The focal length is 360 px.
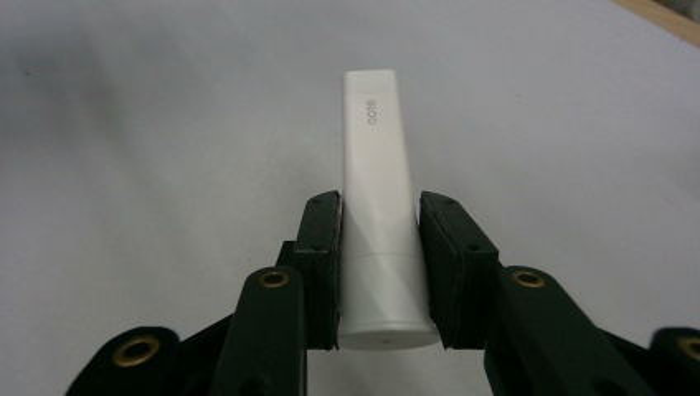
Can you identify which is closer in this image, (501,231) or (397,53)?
(501,231)

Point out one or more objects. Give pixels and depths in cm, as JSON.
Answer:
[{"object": "white tube", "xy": [378, 205], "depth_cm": 8.2}]

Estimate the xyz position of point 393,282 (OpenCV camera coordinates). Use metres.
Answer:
(0.009, 0.017, 0.072)

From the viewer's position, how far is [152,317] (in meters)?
0.143

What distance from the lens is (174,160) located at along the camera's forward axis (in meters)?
0.186

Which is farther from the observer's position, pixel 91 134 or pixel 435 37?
pixel 435 37

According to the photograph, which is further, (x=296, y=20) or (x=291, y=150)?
(x=296, y=20)

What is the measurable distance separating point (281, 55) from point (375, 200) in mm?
191

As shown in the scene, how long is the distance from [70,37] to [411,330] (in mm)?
287

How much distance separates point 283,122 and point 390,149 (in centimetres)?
12.8

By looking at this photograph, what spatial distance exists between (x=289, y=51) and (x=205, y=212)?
0.131m

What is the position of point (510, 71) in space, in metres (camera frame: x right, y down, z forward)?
(0.112, -0.088, 0.249)

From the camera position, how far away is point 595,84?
0.813 ft

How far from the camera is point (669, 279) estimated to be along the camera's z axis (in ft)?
0.557

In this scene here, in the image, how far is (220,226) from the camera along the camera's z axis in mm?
167

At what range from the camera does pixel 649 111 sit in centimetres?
23.7

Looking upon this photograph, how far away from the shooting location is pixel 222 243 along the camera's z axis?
163 millimetres

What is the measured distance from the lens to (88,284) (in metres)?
0.148
